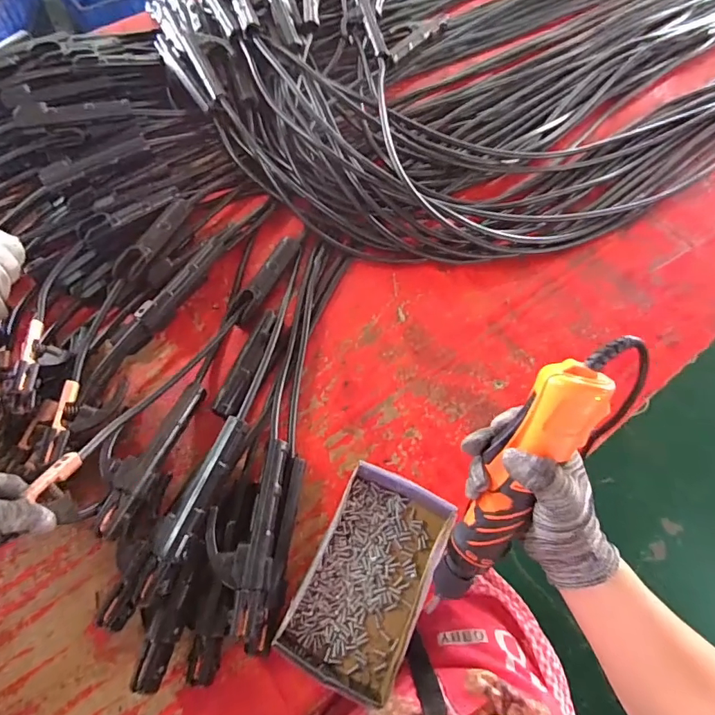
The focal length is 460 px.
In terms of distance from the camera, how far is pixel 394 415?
0.59 metres

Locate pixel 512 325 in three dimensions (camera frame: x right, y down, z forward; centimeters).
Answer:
(21.7, -4.4, 64.6)

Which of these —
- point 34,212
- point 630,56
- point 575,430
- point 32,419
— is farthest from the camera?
point 630,56

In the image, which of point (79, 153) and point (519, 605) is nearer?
point (519, 605)

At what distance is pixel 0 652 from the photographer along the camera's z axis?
0.47 metres

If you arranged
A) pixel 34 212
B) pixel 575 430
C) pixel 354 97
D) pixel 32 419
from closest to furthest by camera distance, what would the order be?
pixel 575 430
pixel 32 419
pixel 34 212
pixel 354 97

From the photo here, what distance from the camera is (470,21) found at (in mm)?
919

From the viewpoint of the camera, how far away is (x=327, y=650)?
1.548 ft

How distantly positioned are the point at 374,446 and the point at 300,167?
43.9cm

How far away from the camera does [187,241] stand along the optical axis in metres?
0.68

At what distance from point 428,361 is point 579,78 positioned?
24.49 inches

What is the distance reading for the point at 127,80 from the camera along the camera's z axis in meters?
0.74

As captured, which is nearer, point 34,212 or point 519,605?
point 519,605

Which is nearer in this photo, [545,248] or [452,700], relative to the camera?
[452,700]

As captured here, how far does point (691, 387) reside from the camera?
52.74 inches

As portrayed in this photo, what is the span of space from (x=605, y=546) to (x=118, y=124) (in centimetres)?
83.5

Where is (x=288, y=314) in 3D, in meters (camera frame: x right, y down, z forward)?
(-0.096, -0.059, 0.635)

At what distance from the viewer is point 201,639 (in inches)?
17.95

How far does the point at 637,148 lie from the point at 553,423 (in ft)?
2.26

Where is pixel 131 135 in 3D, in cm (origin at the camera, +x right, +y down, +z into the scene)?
(-35.4, -34.8, 72.0)

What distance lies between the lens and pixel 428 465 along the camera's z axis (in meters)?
0.57

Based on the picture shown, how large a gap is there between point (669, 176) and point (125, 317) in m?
0.86

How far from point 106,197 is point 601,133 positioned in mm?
812
